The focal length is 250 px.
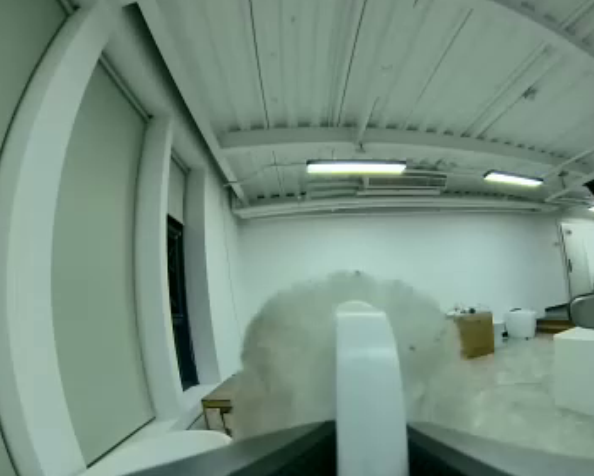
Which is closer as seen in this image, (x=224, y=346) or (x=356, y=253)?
(x=224, y=346)

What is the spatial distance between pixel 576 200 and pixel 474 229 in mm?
2328

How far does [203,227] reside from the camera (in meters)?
2.458

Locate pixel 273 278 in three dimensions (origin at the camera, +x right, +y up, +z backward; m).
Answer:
(-0.336, -0.552, -3.563)

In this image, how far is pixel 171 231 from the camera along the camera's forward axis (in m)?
2.299

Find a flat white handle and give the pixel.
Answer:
(368, 437)

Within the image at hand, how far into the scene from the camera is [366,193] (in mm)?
3432

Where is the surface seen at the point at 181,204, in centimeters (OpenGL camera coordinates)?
(-108.7, 34.0, -247.0)

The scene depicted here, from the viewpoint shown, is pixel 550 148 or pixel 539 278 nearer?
pixel 550 148

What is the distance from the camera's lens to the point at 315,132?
2.536 metres

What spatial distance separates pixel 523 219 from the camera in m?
3.697

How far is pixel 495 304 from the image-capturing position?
130.88 inches

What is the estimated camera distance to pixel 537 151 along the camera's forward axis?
2.480m

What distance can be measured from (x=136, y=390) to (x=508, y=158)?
413.8 centimetres

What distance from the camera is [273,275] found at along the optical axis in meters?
3.576

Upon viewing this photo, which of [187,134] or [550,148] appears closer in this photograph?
[187,134]

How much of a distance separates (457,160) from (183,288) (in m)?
3.488

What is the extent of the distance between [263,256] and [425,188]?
243.4cm
